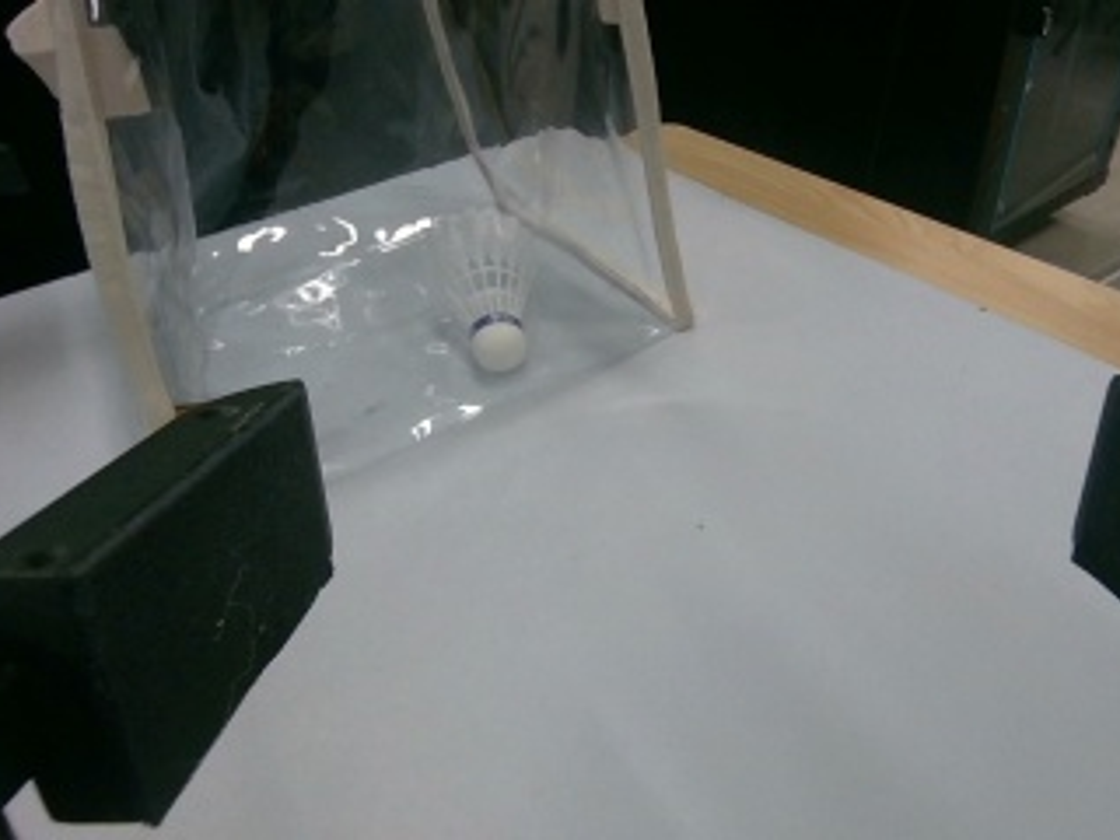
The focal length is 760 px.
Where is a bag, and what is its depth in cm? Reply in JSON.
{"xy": [372, 183], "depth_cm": 48.3}
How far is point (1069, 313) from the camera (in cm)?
41.0
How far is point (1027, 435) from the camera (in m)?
0.312
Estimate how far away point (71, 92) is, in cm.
22.9
